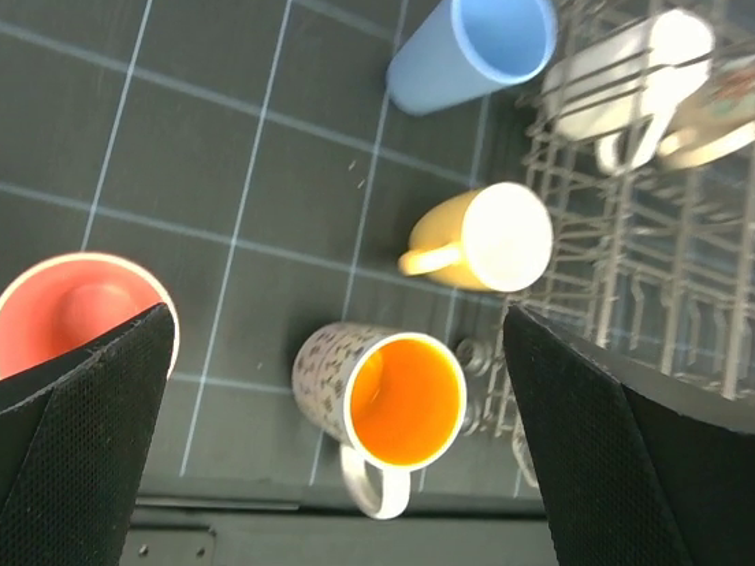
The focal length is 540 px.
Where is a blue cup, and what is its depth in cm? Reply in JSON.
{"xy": [487, 38], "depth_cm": 43.5}
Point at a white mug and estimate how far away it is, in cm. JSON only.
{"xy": [599, 89], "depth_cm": 42.4}
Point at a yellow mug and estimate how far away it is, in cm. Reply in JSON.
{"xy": [483, 239], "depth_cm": 39.1}
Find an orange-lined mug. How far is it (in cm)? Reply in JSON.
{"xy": [383, 390], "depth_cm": 44.1}
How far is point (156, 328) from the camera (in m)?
0.136
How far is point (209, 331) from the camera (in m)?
0.411
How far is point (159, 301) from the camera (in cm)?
29.2
